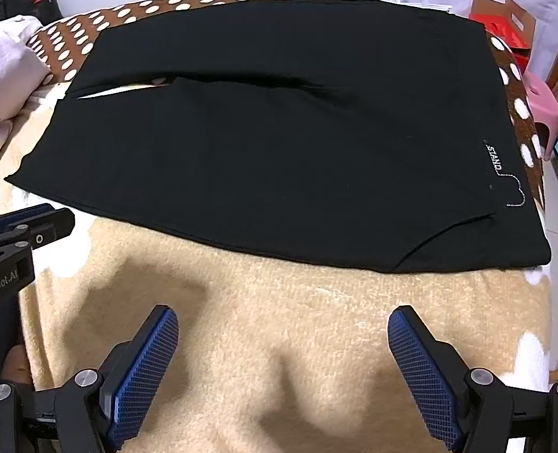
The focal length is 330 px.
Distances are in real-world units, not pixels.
line length the spot at pixel (123, 30) to the spot at pixel (184, 145)	31.6 centimeters
camera-nearest of the spot at pixel (125, 156) and the spot at pixel (435, 420)	The spot at pixel (435, 420)
the spot at pixel (296, 28) distance to camera	35.5 centimeters
farther of the spot at pixel (184, 145) and the spot at pixel (133, 12)	The spot at pixel (133, 12)
the spot at pixel (227, 329) camera range	22.7 centimeters
the spot at pixel (123, 30) distance to camera	42.6 centimeters
the spot at pixel (125, 156) ↔ the spot at pixel (227, 329) distance	21.6 centimeters
